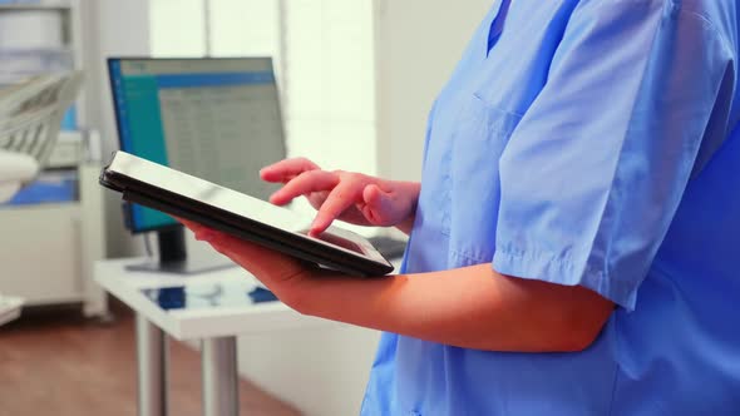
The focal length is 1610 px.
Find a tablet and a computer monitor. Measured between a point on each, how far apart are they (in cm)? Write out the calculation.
Tablet: pixel (238, 214), depth ~ 137.5 cm
Computer monitor: pixel (196, 130), depth ~ 280.3 cm
Gap in the image plane ~ 23.7 cm
Depth gap = 280.3 - 137.5 = 142.8 cm
Distance = sqrt(gap in the image plane**2 + depth gap**2) = sqrt(23.7**2 + 142.8**2) = 144.8 cm
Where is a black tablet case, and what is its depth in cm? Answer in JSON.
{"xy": [240, 227], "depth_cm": 137.9}
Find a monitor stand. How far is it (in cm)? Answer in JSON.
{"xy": [178, 257], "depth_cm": 288.4}
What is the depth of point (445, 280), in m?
1.35
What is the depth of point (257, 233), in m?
1.38
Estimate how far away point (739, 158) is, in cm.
131.9
